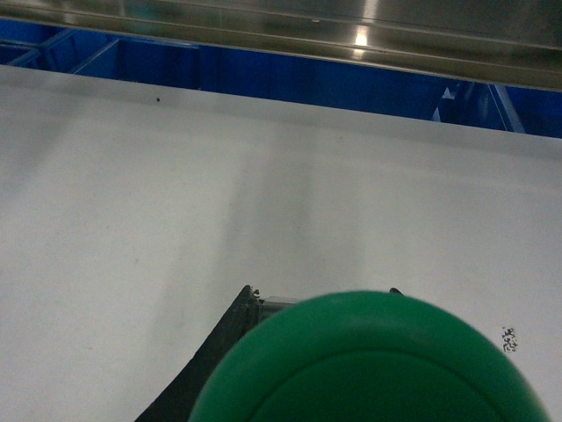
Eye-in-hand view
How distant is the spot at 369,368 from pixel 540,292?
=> Around 288mm.
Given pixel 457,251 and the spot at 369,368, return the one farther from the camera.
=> Pixel 457,251, I'd say.
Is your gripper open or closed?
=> Can't tell from this view
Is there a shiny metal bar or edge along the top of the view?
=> Yes, there is
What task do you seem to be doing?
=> The task isn't clear from this photo, which shows a rounded object close to the camera above a pale surface.
